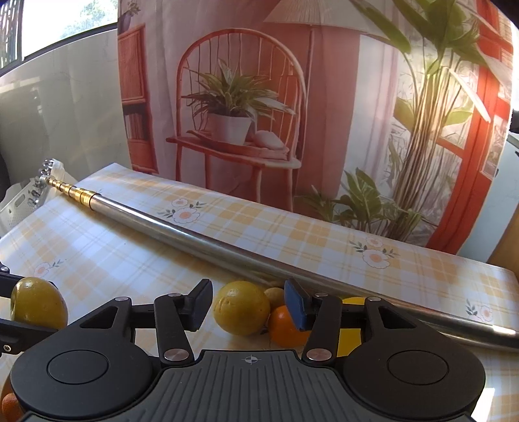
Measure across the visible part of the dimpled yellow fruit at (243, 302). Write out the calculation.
True span ≈ 4.6 cm
Edges: (230, 334), (252, 282)
Span in the image = sqrt((252 - 230)^2 + (334 - 282)^2) = 56 px
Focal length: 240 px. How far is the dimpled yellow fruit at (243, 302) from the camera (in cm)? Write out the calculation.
Depth = focal length * true span / span in the image = 240 * 4.6 / 56 = 19.7 cm
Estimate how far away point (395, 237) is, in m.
0.543
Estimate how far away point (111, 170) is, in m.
0.496
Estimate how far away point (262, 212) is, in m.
0.360
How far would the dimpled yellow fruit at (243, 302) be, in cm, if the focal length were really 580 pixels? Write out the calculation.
Depth = focal length * true span / span in the image = 580 * 4.6 / 56 = 47.6 cm
